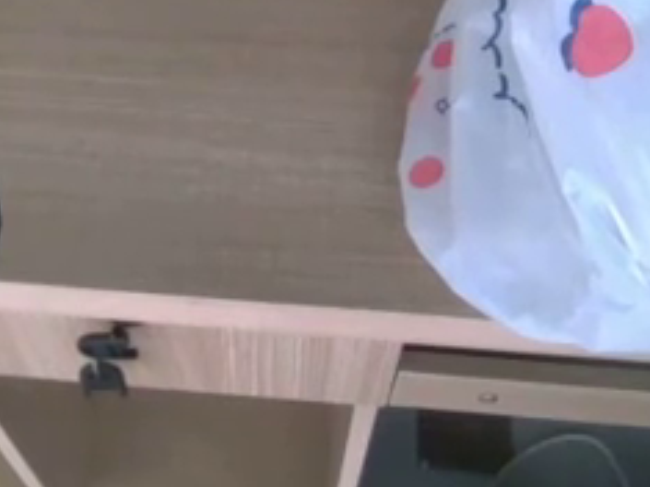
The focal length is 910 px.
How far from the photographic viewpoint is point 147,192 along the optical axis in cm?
45.6

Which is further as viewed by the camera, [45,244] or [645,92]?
[45,244]

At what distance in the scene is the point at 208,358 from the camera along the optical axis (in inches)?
20.43

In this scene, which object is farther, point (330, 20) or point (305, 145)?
point (330, 20)

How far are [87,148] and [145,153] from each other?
0.031 metres

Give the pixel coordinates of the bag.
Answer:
(618,23)

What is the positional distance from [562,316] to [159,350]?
0.746 feet

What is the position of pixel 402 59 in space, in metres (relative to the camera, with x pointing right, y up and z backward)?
(0.043, 0.102, -0.518)

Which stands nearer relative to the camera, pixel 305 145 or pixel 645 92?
pixel 645 92

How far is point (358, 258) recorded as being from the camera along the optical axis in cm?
44.4

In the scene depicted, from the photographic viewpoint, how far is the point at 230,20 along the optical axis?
1.728 ft

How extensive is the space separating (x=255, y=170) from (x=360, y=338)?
10.5cm

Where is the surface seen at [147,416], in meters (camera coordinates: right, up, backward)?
(-0.198, -0.194, -1.019)

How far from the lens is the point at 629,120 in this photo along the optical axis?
0.345 metres

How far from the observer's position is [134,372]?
52.9 cm

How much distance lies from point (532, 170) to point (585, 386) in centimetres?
19.0

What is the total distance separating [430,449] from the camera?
44.89 inches

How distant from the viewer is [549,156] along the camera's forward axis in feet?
1.210
